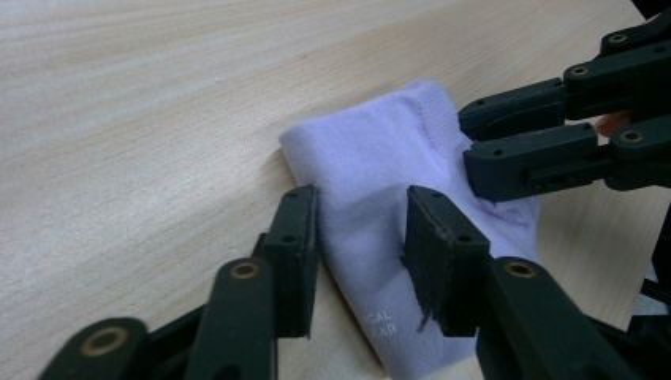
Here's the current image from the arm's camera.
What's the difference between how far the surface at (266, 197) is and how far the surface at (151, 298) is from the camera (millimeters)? 23mm
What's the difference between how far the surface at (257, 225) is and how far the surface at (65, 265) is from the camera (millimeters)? 24mm
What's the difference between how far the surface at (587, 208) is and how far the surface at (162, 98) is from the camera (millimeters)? 86mm
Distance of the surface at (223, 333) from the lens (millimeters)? 50mm
